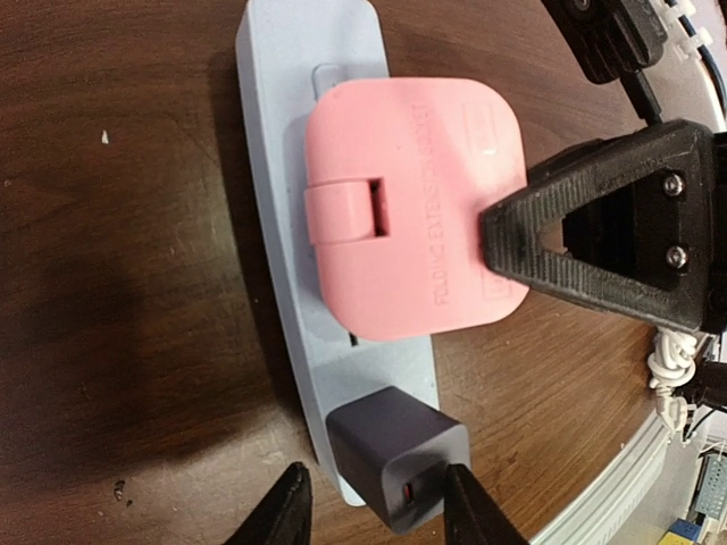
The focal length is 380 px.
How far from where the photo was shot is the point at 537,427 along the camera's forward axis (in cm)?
21.1

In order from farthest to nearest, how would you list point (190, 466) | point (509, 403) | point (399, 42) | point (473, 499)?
1. point (509, 403)
2. point (399, 42)
3. point (190, 466)
4. point (473, 499)

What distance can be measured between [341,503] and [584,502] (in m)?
0.24

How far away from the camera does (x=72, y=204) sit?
95 millimetres

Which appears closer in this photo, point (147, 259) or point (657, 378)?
point (147, 259)

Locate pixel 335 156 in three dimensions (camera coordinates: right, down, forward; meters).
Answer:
(-0.009, -0.030, 0.088)

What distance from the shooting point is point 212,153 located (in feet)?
0.39

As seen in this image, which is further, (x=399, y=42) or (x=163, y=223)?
(x=399, y=42)

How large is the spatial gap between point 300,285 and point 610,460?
1.088 ft

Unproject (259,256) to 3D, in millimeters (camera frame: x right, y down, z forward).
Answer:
(-39, -9, 128)

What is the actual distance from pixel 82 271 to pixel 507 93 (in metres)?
0.22

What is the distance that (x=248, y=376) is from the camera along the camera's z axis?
127 mm

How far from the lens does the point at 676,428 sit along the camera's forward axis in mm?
276

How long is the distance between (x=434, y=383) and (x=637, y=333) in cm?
26.4

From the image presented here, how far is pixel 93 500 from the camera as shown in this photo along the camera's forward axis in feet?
0.32

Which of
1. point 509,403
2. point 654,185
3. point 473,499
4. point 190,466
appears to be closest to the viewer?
point 473,499

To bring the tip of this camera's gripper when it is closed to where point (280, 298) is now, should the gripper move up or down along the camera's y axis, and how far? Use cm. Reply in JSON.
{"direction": "up", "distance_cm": 4.8}

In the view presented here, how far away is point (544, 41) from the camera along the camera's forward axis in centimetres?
20.9

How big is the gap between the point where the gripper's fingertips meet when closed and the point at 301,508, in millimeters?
22

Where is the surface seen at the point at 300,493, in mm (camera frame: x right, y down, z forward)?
(-18, 50, 81)

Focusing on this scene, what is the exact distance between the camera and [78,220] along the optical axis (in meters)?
0.10

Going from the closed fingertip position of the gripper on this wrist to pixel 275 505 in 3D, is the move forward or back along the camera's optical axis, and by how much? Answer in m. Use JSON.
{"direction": "back", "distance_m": 0.023}

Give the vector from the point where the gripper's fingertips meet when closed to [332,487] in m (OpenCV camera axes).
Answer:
(-0.018, 0.033, 0.052)

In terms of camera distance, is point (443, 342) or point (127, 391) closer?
point (127, 391)

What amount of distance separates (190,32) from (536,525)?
34.8cm

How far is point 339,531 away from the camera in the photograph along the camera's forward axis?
0.15 metres

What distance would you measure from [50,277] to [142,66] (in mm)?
78
